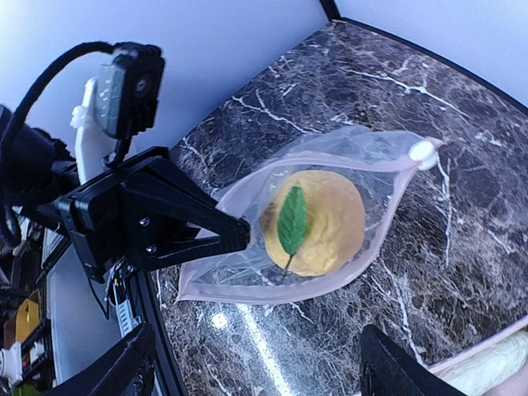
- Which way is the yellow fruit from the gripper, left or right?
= right
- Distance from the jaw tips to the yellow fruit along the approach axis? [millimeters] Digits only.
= 83
